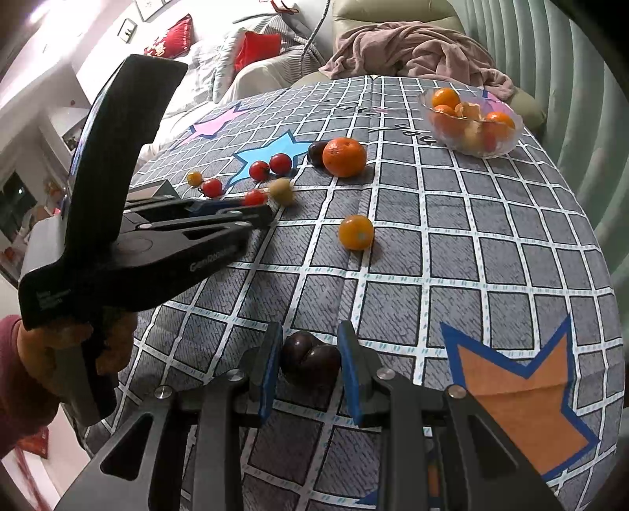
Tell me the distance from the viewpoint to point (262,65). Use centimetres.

69.0 centimetres

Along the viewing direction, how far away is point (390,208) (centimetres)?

17.1 centimetres

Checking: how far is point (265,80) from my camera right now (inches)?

28.5 inches

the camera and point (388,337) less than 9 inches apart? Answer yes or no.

yes

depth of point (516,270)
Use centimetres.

11.7 centimetres

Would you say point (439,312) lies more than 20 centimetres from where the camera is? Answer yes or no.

no

